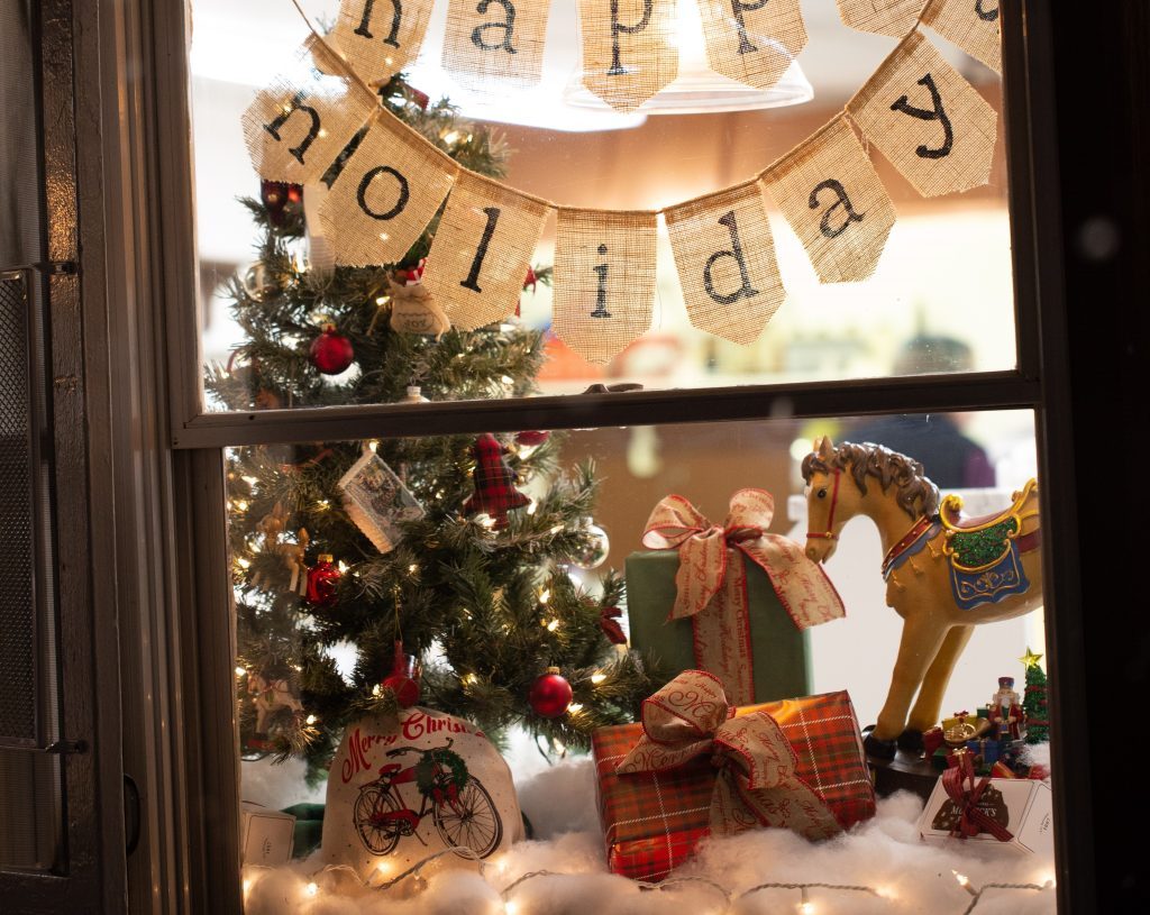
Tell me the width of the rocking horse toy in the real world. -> ~0.30m
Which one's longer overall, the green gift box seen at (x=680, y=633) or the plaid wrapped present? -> the plaid wrapped present
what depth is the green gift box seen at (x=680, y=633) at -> ~1.77m
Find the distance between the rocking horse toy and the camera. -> ~1.71m
